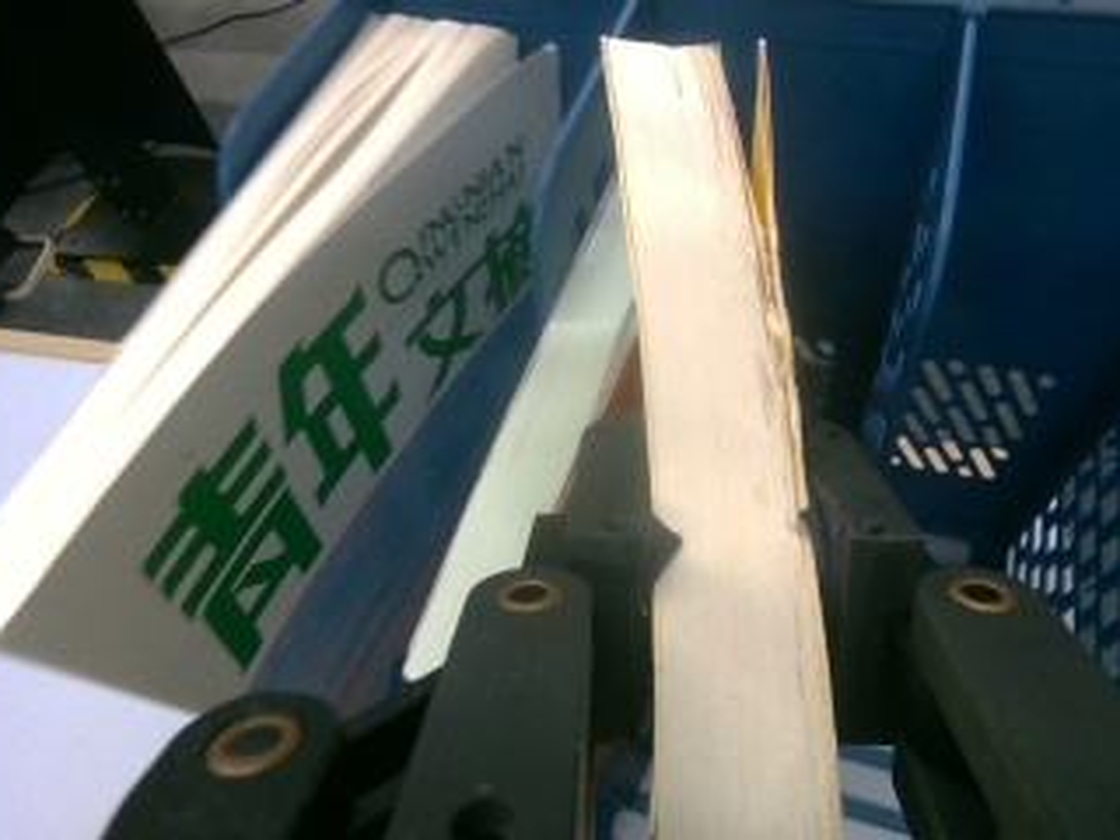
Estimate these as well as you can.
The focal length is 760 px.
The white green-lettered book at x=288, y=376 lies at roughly 17.9 centimetres from the camera.
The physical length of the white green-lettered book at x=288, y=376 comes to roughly 18.7 centimetres.
